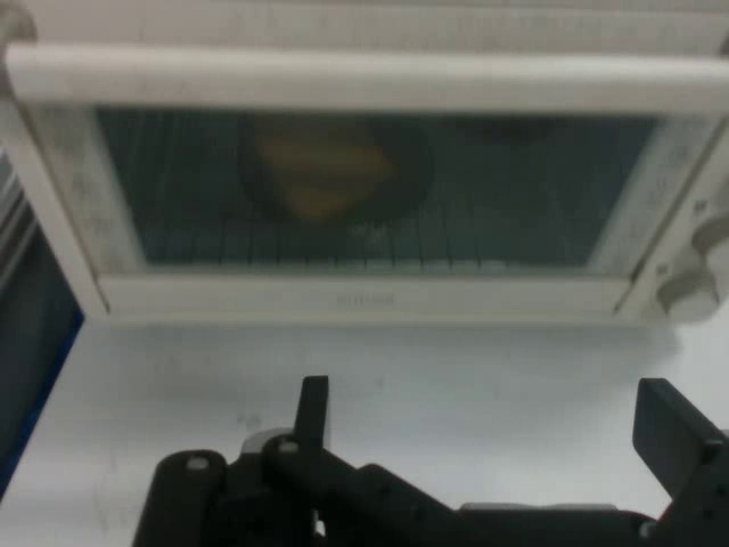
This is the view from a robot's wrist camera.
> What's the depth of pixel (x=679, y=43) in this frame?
35.2 cm
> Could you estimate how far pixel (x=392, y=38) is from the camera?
34.4 cm
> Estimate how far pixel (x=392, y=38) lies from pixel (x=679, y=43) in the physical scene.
14.6 cm
